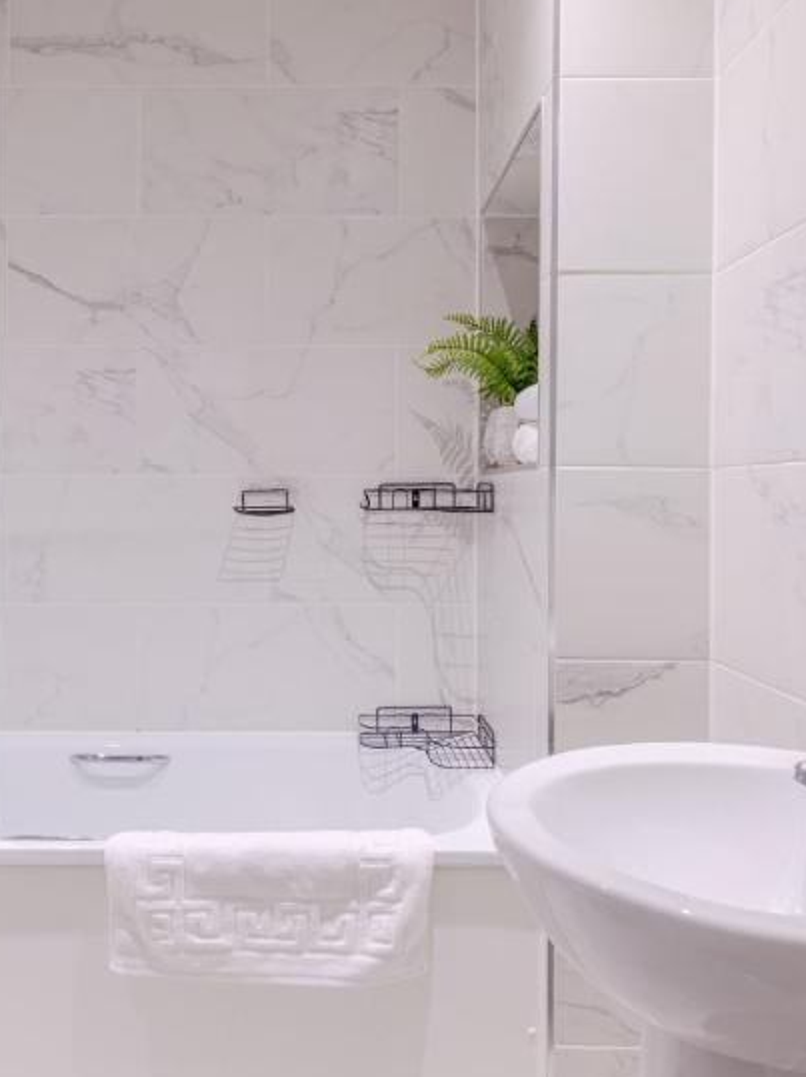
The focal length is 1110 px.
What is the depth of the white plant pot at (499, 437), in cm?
238.3
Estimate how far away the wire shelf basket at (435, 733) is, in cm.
267.6
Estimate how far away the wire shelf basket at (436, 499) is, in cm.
274.2
